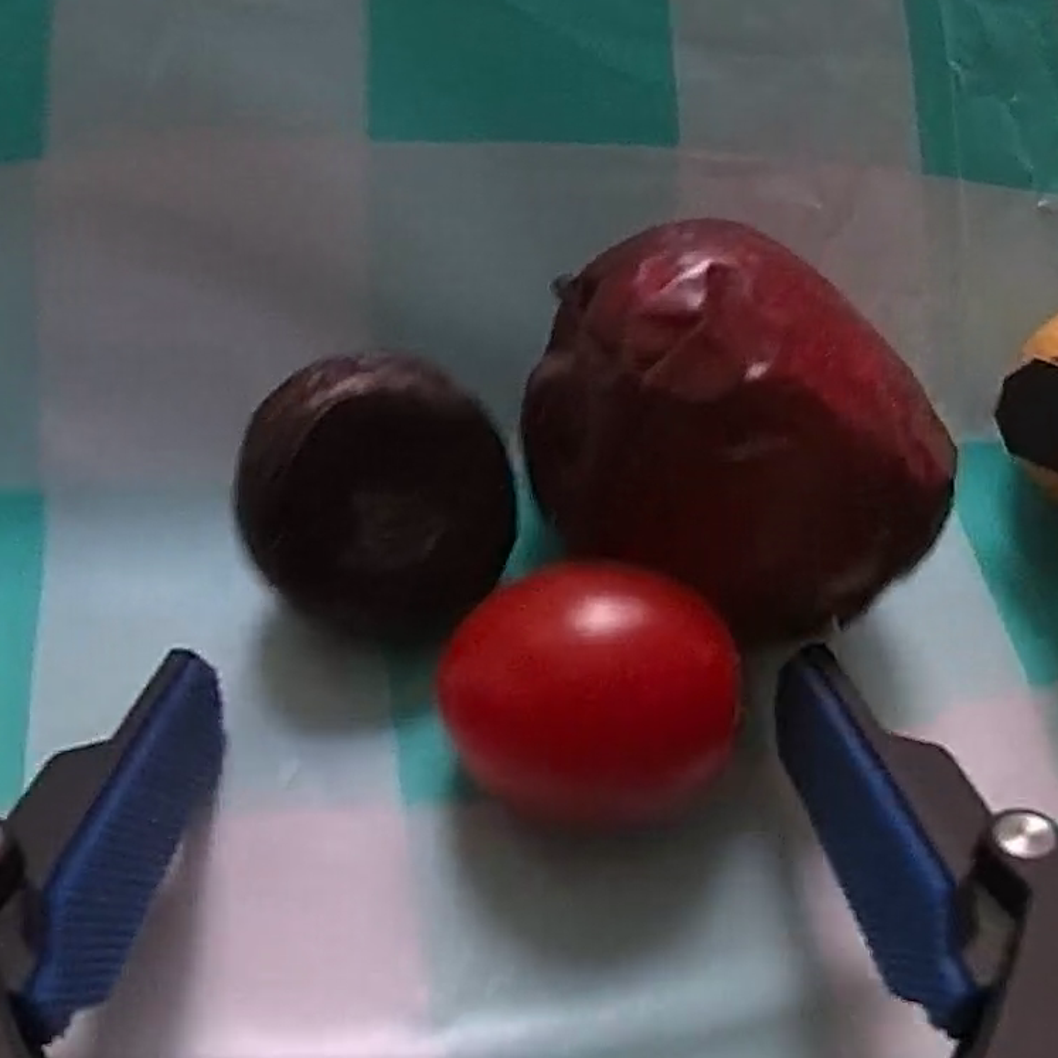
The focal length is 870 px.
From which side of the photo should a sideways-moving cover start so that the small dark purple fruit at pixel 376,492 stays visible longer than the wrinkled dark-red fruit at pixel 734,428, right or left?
right
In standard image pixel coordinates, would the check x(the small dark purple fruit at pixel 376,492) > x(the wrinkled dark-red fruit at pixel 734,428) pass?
no
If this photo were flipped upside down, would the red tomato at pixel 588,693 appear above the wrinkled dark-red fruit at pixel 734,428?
yes
